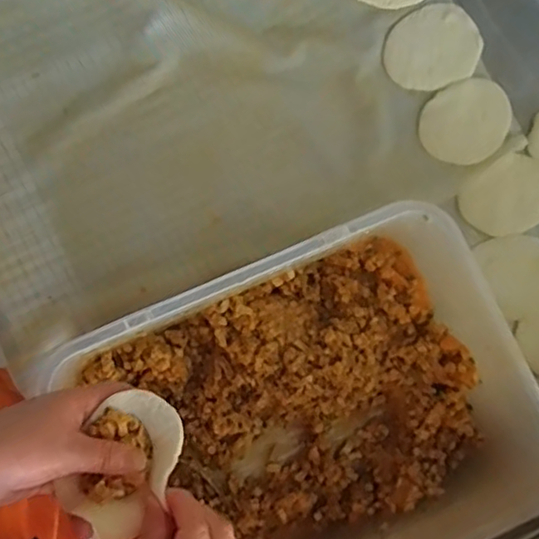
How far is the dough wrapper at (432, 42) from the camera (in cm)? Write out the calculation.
Opposite edges: (383, 47), (483, 47)
Real size: about 10.9 cm
Apparent size = 483 - 383 = 100 px
Focal length: about 600 px
Distance from the camera = focal length * real size / apparent size = 600 * 10.9 / 100 = 65.4 cm
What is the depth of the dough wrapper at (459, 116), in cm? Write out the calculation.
Opposite edges: (418, 121), (512, 121)
Real size: about 10.1 cm
Apparent size = 512 - 418 = 94 px
Distance from the camera = focal length * real size / apparent size = 600 * 10.1 / 94 = 64.5 cm
